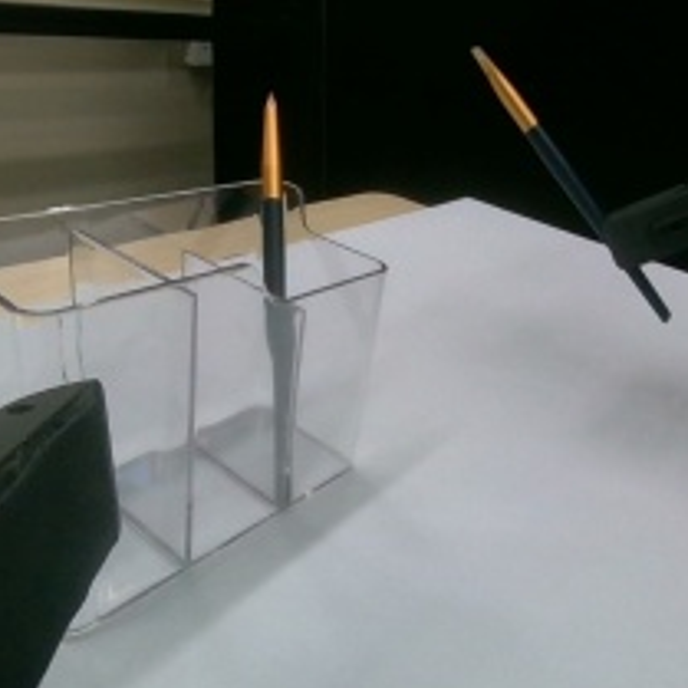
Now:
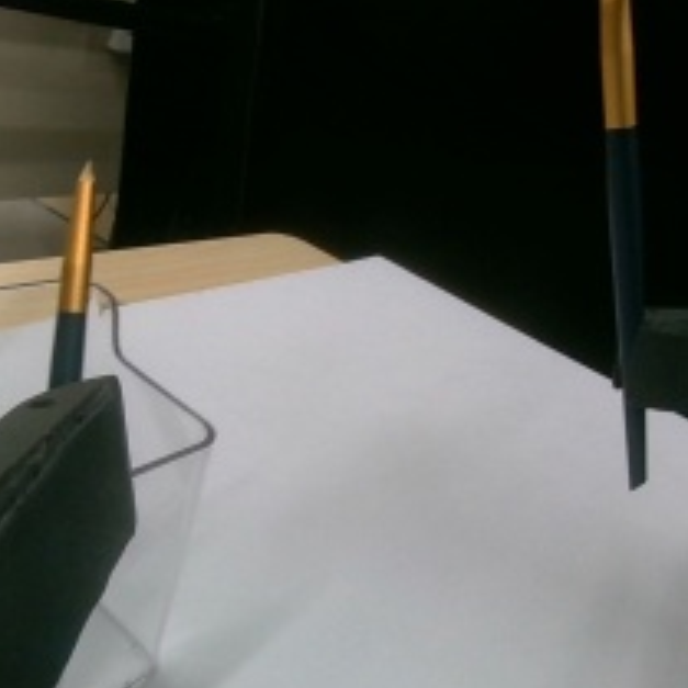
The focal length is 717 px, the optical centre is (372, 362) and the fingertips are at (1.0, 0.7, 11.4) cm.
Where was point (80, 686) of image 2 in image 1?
[302, 474]
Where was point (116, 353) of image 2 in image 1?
[304, 227]
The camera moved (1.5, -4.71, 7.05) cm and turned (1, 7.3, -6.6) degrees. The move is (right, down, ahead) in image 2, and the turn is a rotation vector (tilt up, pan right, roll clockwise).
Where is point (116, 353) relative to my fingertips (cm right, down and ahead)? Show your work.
In image 1: (304, 227)
Lens distortion: small
Corrected for the turn = (304, 227) rotated by (-1, -7.3, 6.6) degrees = (226, 225)
Shift in y = 225 - 353 = -128 px
Pixels from centre = 225 - 362 = -137 px
Depth = (focal length · move down - pixels from centre · move ahead) / shift = (717 · (-4.71) - (-137) · 7.05) / (-128) = (-3377.07 - (-965.85)) / (-128) = -2411.22 / (-128) = 18.8 cm
Right of the camera = (x - centre x) · depth / focal length = (116 - 372) · 18.8 / 717 = -6.7 cm
Down from the camera = (y - centre y) · depth / focal length = (353 - 362) · 18.8 / 717 = -0.2 cm
From the fingertips = (right, down, depth) - fingertips = (-6.7, -0.2, 18.8) - (1.0, 0.7, 11.4) = (-7.7, -0.9, 7.4) cm
Between the fingers? no
